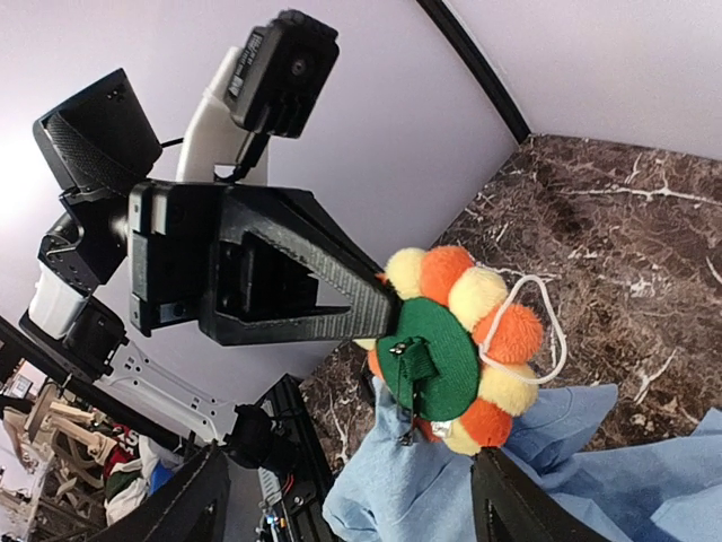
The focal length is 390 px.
[request] Starting from the current fingertip position, how should the arm move in the gripper frame to reach the light blue garment located at (652, 491)?
Options: 26.1 centimeters left, 18.2 centimeters down and 6.0 centimeters forward | 26.1 centimeters left, 18.2 centimeters up and 6.0 centimeters forward | 26.1 centimeters right, 18.2 centimeters up and 6.0 centimeters forward | 26.1 centimeters right, 18.2 centimeters down and 6.0 centimeters forward
[reply] 26.1 centimeters right, 18.2 centimeters down and 6.0 centimeters forward
